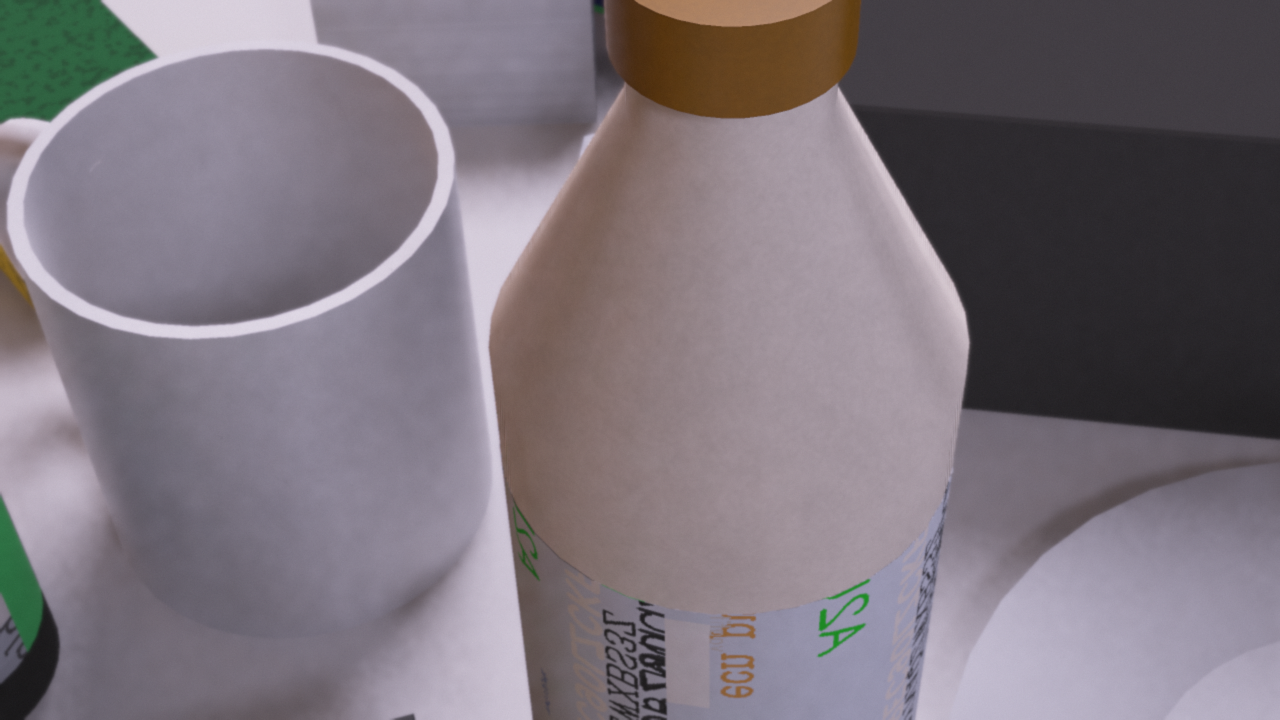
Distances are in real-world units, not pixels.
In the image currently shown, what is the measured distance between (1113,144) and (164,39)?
28.9 cm

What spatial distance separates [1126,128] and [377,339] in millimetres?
153

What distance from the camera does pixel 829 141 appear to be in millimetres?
232

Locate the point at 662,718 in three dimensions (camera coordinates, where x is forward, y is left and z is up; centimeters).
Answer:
(28.1, -0.3, -5.2)

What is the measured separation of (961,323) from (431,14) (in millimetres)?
265

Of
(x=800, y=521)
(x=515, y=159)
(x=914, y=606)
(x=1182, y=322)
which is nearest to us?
(x=800, y=521)

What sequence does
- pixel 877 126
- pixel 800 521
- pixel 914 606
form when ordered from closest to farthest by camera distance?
1. pixel 800 521
2. pixel 914 606
3. pixel 877 126

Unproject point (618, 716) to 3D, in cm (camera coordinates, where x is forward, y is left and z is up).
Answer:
(28.6, 0.3, -5.3)

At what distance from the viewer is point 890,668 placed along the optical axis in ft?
0.94

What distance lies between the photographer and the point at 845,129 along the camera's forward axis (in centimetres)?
23.5

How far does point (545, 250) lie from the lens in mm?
251

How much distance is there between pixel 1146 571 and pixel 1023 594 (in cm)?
2.8

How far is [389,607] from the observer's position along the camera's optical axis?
1.351 feet

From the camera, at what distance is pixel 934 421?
9.91 inches

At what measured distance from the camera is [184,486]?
37.4cm

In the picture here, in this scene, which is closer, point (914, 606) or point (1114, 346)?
point (914, 606)

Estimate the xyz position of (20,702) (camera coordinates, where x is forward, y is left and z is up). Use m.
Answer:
(0.393, 0.127, -0.070)

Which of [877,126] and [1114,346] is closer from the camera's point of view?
[877,126]

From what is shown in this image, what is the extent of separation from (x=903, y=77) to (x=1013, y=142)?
0.086 ft

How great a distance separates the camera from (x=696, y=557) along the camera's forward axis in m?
0.25

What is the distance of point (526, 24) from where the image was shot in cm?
49.7

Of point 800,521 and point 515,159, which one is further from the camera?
point 515,159

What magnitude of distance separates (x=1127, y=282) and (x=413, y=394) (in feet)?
0.51
